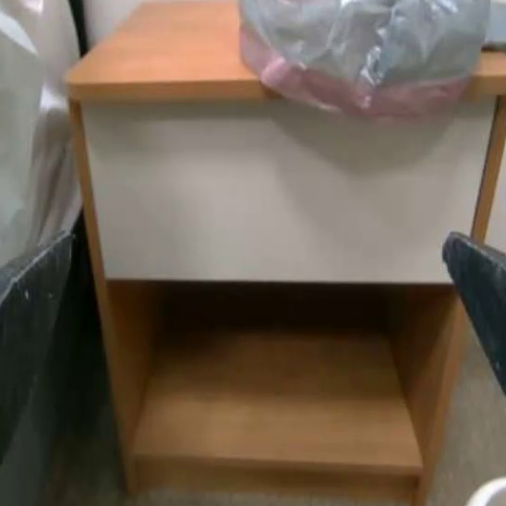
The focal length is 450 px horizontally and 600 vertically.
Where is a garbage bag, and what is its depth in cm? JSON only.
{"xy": [355, 35], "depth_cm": 31.1}
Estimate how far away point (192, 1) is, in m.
0.647
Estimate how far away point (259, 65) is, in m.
0.368
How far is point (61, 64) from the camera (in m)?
0.533
